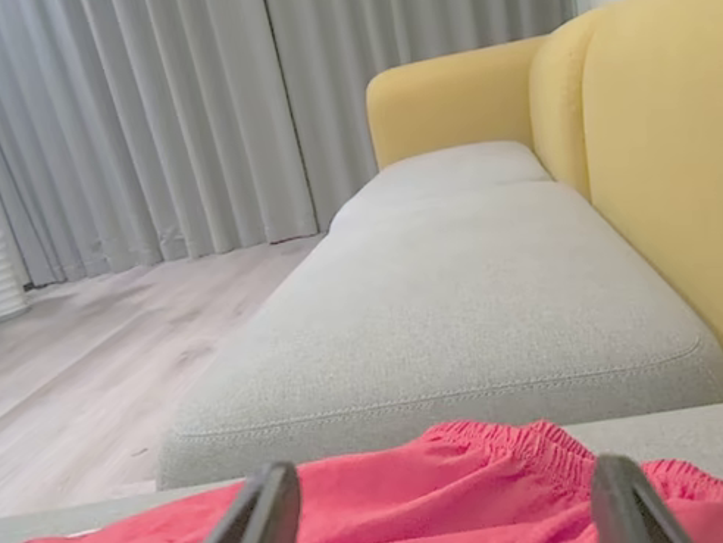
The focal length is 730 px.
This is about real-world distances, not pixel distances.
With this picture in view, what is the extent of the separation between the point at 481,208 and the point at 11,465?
118.5cm

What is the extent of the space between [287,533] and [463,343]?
1.992 ft

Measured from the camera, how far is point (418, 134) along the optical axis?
2963mm

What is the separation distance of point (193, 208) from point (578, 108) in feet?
9.041

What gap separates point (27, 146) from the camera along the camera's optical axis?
13.396 feet

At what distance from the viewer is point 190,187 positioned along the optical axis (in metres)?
4.023

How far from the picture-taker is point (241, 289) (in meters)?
3.021

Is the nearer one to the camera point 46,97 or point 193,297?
point 193,297

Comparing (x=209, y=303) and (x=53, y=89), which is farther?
(x=53, y=89)

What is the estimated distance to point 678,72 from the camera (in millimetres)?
815

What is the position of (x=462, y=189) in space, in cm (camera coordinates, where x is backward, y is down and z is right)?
(-175.9, -18.9, 23.8)

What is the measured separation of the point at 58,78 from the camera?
3.995 metres

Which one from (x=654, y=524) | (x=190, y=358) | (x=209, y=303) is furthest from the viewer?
(x=209, y=303)

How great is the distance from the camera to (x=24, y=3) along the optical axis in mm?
3928

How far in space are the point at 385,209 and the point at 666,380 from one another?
1.035 meters

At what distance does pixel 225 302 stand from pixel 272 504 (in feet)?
9.083

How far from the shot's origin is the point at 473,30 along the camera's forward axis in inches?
146.19

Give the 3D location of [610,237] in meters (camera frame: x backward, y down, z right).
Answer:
(-1.011, -0.048, 0.346)

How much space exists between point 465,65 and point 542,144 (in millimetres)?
737

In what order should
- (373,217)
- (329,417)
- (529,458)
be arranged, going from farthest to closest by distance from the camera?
1. (373,217)
2. (329,417)
3. (529,458)

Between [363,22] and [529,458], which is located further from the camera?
[363,22]

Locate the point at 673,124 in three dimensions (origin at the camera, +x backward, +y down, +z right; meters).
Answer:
(-0.845, -0.168, 0.357)

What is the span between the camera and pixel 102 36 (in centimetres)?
391.6
